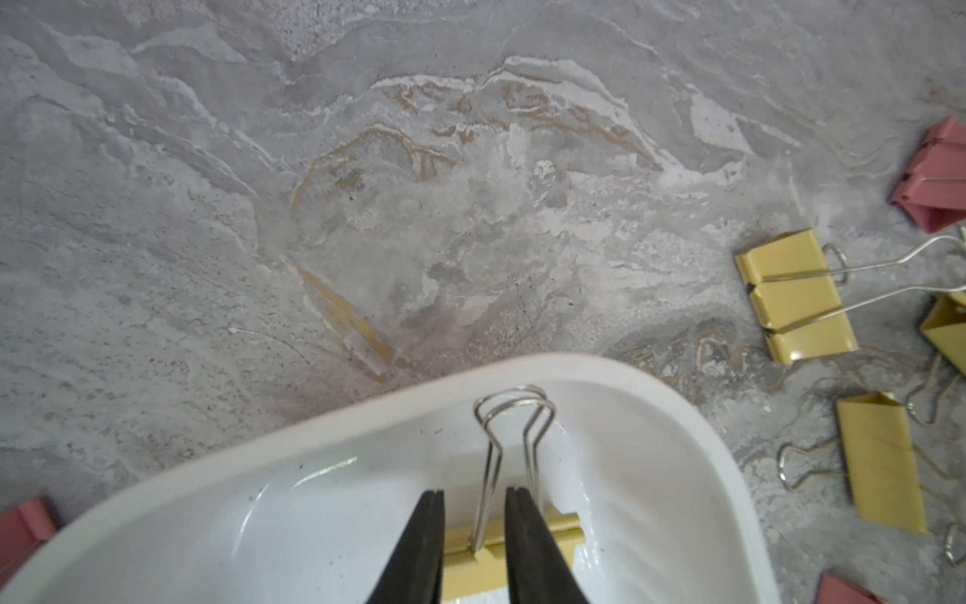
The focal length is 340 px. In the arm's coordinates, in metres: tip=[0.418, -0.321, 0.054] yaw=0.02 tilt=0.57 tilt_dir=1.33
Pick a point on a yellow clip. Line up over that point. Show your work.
Yellow clip: at (793, 300)
Going straight down, the gripper lands at: (460, 458)
Offset right in the picture ~ 0.142 m
Offset up in the picture ~ 0.056 m
Picture right, in the arm's axes = (cos(yaw), sin(yaw)) = (cos(0.02), sin(0.02)) = (1.000, 0.020)
Picture up, in the arm's axes = (-sin(yaw), cos(yaw)) = (-0.020, 1.000)
Move = offset right * picture right + offset up * picture up = 0.142 * (1.000, 0.020) + 0.056 * (-0.020, 1.000) = (0.141, 0.059) m
Goal = tip + move = (0.418, -0.321) + (0.141, 0.059) = (0.559, -0.262) m
Distance to move = sqrt(0.141**2 + 0.059**2) = 0.153 m
Lined up to begin with (within 0.02 m)? 0.153 >= 0.02, so no
